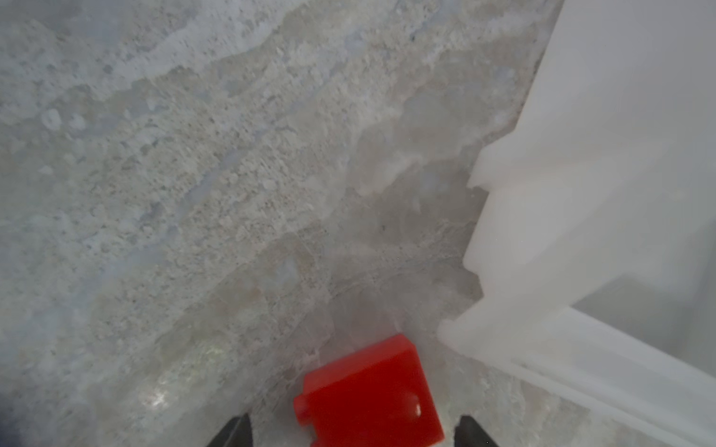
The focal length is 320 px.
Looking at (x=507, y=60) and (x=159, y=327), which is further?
(x=507, y=60)

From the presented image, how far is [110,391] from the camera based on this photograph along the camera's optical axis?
0.10 m

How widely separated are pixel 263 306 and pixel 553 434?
12.2cm

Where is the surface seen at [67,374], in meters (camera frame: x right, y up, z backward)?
(-0.095, -0.046, -0.099)

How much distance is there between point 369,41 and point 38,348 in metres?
0.15

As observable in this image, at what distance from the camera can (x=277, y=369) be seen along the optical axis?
10.8 cm

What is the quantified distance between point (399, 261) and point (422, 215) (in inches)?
0.71

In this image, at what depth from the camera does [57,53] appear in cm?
10.5

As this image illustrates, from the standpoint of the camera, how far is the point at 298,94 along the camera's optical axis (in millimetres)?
115

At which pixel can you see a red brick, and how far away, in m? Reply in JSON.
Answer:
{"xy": [367, 410], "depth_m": 0.098}

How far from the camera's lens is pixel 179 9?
111 millimetres

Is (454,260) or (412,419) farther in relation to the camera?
(454,260)

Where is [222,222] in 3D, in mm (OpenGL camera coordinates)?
(-46, 0, -109)

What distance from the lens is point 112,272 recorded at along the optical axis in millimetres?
103

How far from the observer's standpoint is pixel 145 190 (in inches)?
4.17

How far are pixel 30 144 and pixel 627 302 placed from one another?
22.0cm

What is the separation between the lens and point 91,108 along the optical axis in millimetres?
105
